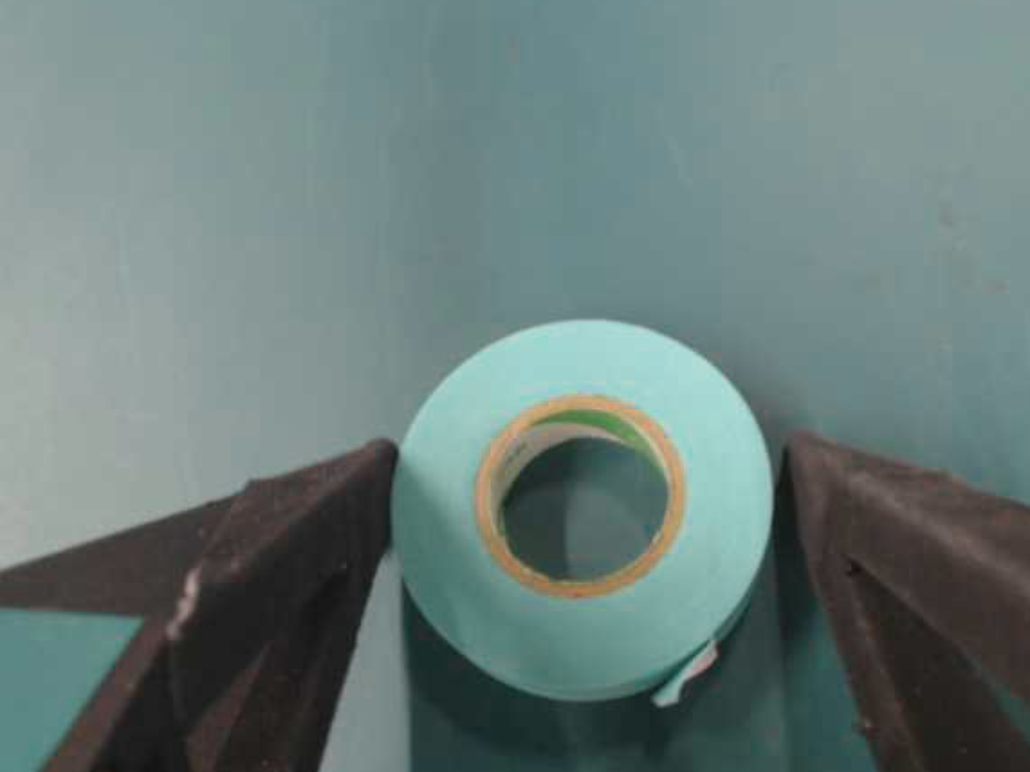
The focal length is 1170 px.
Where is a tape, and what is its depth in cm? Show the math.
Pixel: (442, 520)
Edge pixels: (582, 321), (582, 702)
Apparent size = 702 − 321 = 381 px
Physical size ≈ 5.4 cm
Depth = focal length × physical size / apparent size = 1170 × 5.4 / 381 = 16.6 cm
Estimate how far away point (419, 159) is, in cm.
20.0
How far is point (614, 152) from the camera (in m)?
0.196
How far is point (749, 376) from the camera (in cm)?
17.9
